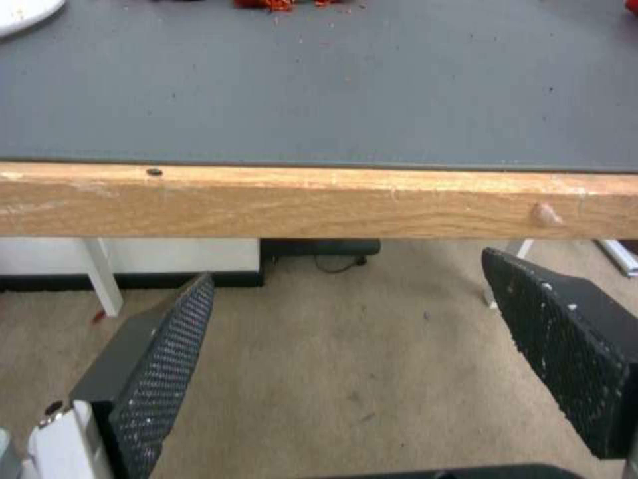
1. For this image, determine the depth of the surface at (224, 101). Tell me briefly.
It's about 16.2 cm away.
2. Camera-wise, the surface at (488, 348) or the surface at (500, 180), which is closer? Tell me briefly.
The surface at (500, 180), I think.
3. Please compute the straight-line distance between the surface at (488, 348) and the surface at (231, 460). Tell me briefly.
They're about 80.3 cm apart.
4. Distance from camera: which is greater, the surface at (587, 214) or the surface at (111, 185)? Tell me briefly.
The surface at (587, 214) is further.
